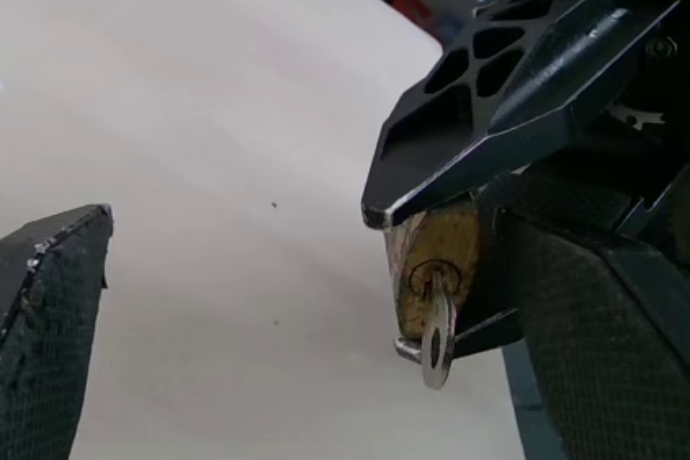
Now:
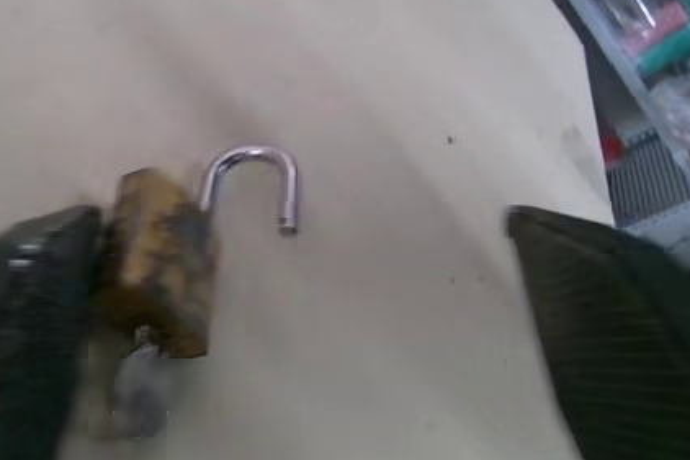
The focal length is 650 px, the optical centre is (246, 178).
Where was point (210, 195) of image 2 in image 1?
hidden
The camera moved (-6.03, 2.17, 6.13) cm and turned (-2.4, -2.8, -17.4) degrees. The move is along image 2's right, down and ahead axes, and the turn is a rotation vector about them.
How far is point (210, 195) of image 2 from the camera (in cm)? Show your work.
Match in image 1: hidden, so can't triangulate
Estimated depth ≈ 12.0 cm
